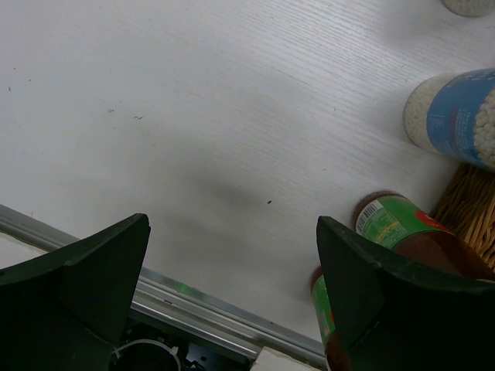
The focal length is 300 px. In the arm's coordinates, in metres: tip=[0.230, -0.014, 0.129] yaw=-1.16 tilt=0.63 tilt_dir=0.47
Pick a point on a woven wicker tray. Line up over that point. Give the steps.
Woven wicker tray: pixel (465, 209)
Spot straight below the gripper: (243, 172)
Error right in the picture ≈ 0.170 m
Error up in the picture ≈ -0.018 m
Picture right, in the arm's axes = (cos(yaw), sin(yaw)) = (cos(-1.16), sin(-1.16)) = (0.399, -0.917)
Picture up, in the arm's axes = (-sin(yaw), cos(yaw)) = (0.917, 0.399)
Move = error right × picture right + error up × picture up = 0.170 × (0.399, -0.917) + (-0.018) × (0.917, 0.399) = (0.051, -0.163) m
New position = tip + move = (0.230, -0.014) + (0.051, -0.163) = (0.281, -0.177) m
Length of the move = √(0.051² + (-0.163)²) = 0.171 m
Lined up to begin with (within 0.02 m)? 0.171 ≥ 0.02, so no
